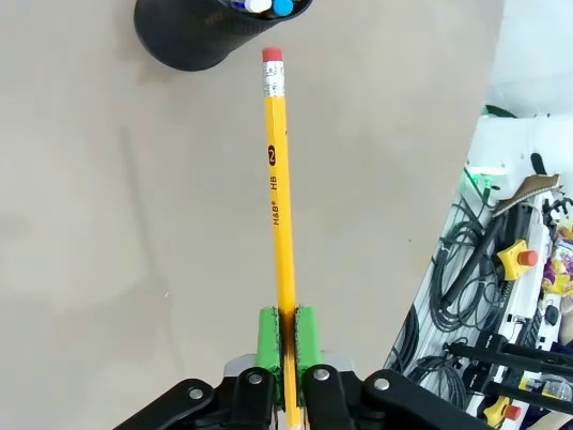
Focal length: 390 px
the surface at (140, 285) distance to camera ... 24 cm.
range to the surface at (509, 386) ... 73 cm.
the surface at (412, 278) z distance from camera ... 41 cm.
distance camera to the surface at (200, 319) ... 27 cm.
point-to-point distance the surface at (242, 12)–the surface at (140, 285) ... 18 cm.
greater camera distance (the surface at (242, 12), the surface at (344, 63)) ... The surface at (344, 63).
